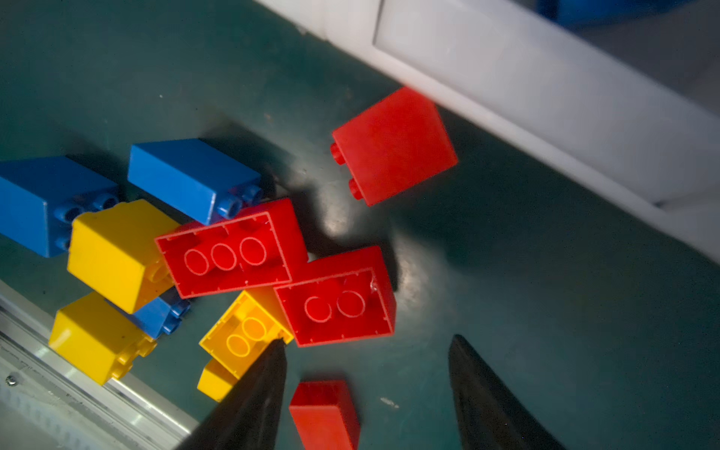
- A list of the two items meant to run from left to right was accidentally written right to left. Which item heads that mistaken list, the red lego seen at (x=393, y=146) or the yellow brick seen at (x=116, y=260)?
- the red lego
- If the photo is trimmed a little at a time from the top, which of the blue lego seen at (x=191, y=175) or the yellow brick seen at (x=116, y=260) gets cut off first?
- the blue lego
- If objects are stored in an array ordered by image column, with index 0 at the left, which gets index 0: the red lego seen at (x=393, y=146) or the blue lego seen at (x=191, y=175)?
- the blue lego
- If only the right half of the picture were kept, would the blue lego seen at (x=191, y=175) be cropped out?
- yes
